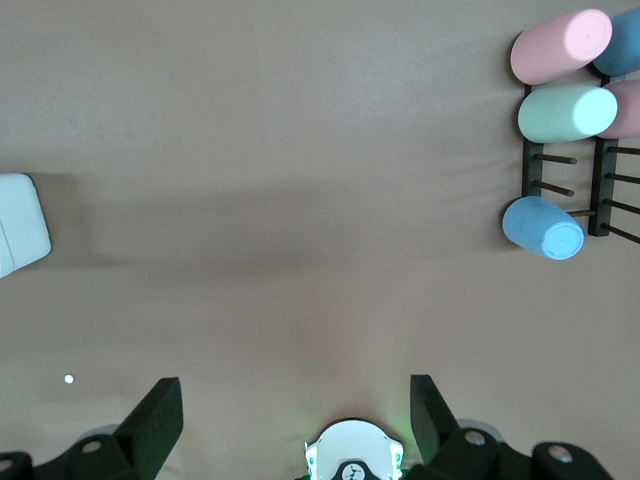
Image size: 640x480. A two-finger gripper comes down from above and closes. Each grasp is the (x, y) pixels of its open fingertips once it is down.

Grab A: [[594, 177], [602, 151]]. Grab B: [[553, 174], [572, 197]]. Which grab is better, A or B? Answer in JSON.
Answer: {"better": "B", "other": "misses"}

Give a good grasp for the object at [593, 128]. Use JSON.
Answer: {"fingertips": [[551, 170], [558, 146]]}

